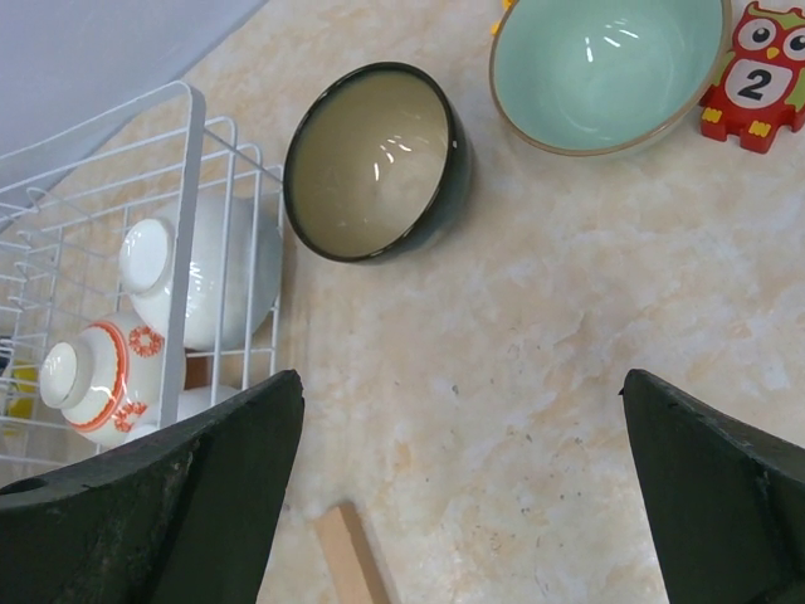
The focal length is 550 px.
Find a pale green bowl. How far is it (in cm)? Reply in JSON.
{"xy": [604, 63], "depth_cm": 30.5}
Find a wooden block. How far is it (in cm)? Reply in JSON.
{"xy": [337, 527], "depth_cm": 34.9}
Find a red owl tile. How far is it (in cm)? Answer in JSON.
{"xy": [756, 101], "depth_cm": 27.6}
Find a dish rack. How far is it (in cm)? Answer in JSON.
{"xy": [38, 283], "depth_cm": 58.6}
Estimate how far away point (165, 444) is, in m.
0.09
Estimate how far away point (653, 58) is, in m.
0.29
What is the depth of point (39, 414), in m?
0.54
